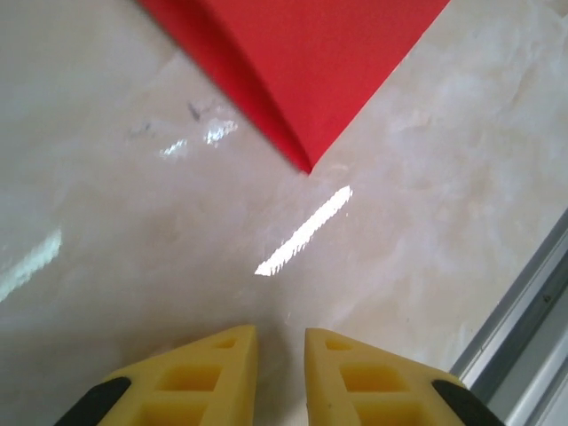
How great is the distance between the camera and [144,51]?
0.083 metres

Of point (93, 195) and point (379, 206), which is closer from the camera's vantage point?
point (93, 195)

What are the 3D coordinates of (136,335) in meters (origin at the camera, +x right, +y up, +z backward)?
(-0.035, -0.029, -0.085)

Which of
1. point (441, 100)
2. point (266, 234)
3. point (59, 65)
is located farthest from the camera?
point (441, 100)

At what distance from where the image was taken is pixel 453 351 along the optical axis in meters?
0.127

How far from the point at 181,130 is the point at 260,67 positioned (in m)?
0.027

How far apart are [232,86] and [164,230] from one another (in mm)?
41

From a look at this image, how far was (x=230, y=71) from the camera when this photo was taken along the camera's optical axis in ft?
0.297

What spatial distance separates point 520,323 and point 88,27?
19.2cm

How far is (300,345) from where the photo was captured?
102 mm

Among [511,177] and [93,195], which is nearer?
[93,195]

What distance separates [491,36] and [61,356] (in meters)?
0.170

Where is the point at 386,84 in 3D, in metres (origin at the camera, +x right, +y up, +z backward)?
(0.034, 0.042, -0.111)

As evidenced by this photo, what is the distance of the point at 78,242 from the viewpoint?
0.080 metres

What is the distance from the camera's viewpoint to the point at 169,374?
6.8cm

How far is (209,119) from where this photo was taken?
90mm

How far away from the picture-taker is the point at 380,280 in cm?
11.2
